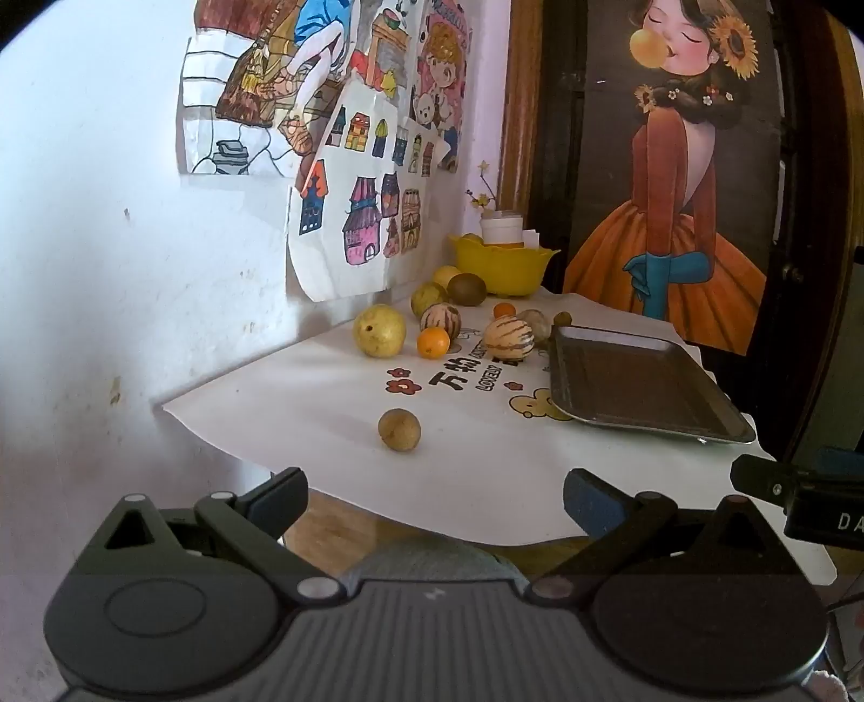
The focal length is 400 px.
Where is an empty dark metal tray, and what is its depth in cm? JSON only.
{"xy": [643, 385], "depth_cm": 40.1}
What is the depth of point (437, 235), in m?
0.721
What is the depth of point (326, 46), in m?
0.293
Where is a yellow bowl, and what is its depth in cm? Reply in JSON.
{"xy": [501, 265], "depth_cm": 68.4}
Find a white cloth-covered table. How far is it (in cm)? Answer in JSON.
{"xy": [465, 476], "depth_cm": 23.9}
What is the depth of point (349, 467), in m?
0.234
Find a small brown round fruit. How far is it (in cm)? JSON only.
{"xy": [398, 428], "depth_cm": 24.5}
